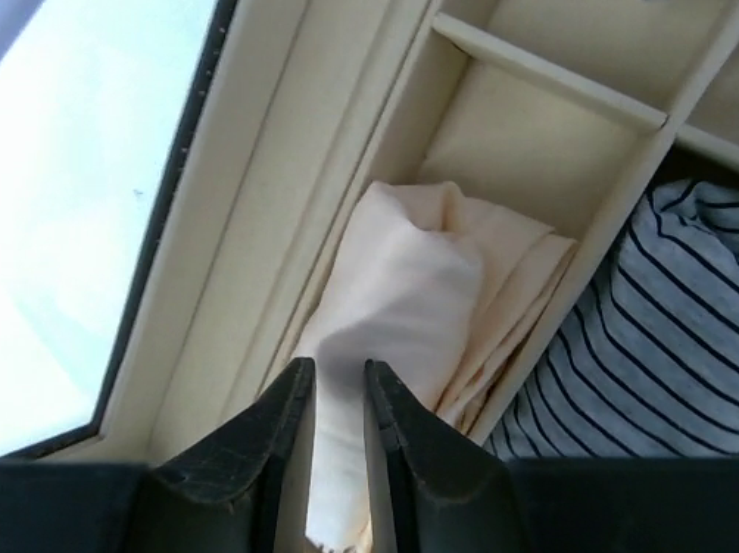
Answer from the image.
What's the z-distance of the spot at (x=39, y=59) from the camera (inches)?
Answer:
9.7
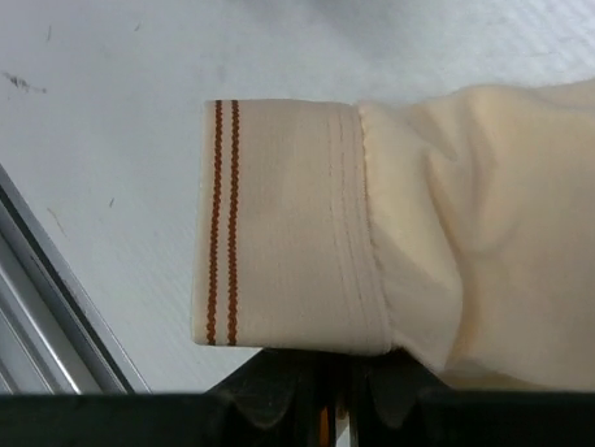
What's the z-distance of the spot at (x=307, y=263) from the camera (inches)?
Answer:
3.9
